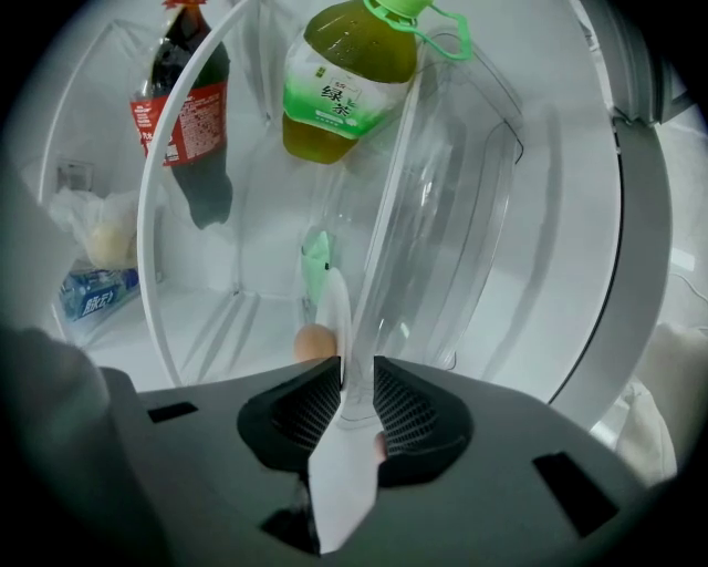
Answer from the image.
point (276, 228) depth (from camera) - 34.3 centimeters
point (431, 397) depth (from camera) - 5.8 centimeters
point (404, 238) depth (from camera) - 12.8 centimeters
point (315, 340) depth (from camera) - 14.5 centimeters
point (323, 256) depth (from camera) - 22.0 centimeters
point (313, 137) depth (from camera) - 19.6 centimeters
